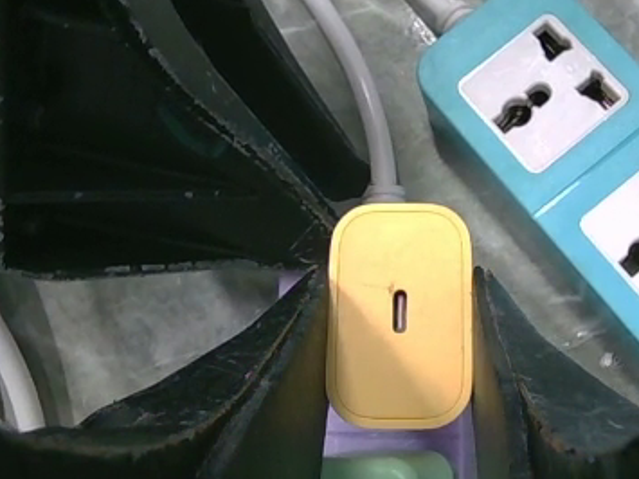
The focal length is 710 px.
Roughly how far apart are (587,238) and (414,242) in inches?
2.37

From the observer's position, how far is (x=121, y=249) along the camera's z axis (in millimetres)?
169

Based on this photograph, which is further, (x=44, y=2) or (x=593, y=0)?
(x=593, y=0)

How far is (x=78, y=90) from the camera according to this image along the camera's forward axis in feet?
0.476

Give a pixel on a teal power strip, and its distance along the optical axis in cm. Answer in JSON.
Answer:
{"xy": [629, 188], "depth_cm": 17.0}

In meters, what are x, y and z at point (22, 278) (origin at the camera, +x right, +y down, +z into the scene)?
(-0.097, 0.012, 0.250)

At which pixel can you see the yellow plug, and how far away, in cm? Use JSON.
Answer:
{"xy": [398, 316], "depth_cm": 13.5}

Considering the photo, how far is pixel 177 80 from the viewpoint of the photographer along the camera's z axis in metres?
0.132

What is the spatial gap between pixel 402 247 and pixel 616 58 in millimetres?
89

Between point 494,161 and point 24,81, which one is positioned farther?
point 494,161

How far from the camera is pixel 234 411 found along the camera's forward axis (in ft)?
0.277

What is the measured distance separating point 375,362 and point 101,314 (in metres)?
0.134

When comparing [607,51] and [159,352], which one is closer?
[607,51]

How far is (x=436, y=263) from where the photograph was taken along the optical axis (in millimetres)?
135

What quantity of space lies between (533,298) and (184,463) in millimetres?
154

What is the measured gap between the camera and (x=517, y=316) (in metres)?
0.114

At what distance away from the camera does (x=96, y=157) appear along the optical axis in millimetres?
156

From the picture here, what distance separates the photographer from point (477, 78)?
0.610 feet

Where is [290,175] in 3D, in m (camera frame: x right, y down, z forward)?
(-0.006, -0.014, 0.161)
